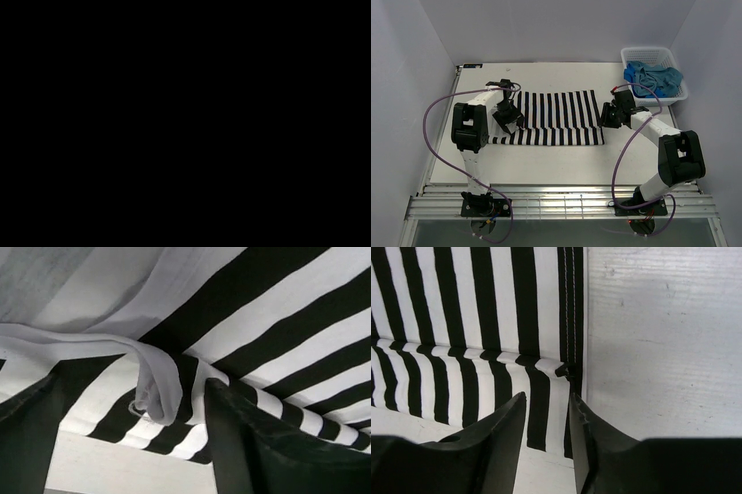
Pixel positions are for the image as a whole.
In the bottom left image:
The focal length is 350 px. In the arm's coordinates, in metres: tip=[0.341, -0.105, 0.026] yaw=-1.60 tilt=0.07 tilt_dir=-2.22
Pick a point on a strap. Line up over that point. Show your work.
Strap: at (156, 387)
Spot straight below the gripper: (132, 384)
Gap right in the image ~ 0.010 m
Gap up in the image ~ 0.012 m
Image right, in the arm's axes = (cos(yaw), sin(yaw)) = (cos(-1.60), sin(-1.60)) = (-0.029, -1.000)
Image up, in the arm's axes = (-sin(yaw), cos(yaw)) = (1.000, -0.029)
Move = gap right * image right + gap up * image up = 0.010 * (-0.029, -1.000) + 0.012 * (1.000, -0.029) = (0.012, -0.010) m
Goal = tip + move = (0.341, -0.105) + (0.012, -0.010) = (0.353, -0.115) m
Length of the move = sqrt(0.012**2 + (-0.010)**2) = 0.016 m
Lined up before the move (within 0.02 m)? 0.016 < 0.02, so yes
